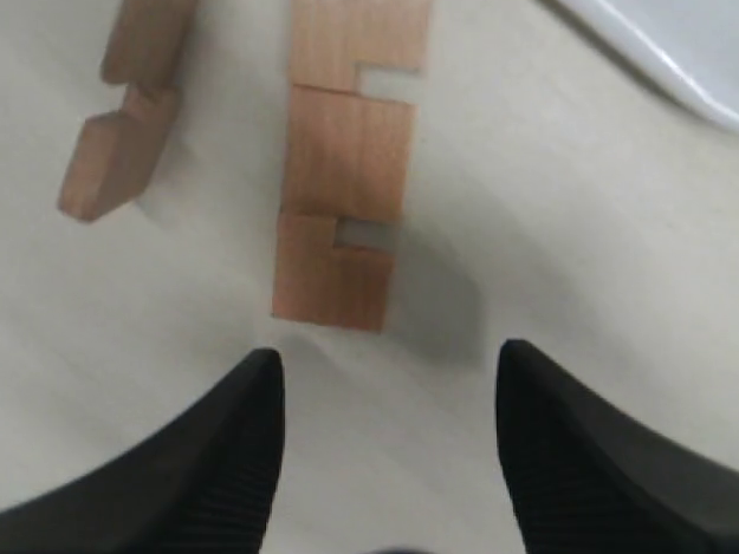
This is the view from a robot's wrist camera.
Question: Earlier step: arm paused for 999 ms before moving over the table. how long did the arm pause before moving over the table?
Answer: It paused for 999 ms.

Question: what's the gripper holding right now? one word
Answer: Nothing

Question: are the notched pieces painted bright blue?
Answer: No, they're a reddish-brown wood color.

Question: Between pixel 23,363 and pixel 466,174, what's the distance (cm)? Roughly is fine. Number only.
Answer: 11

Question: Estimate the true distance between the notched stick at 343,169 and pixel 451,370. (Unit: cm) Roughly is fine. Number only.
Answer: 6

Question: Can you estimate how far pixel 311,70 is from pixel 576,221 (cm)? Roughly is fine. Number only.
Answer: 6

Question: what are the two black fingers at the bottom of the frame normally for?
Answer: They're used to grasp and hold objects.

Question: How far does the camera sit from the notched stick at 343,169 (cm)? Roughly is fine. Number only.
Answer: 12

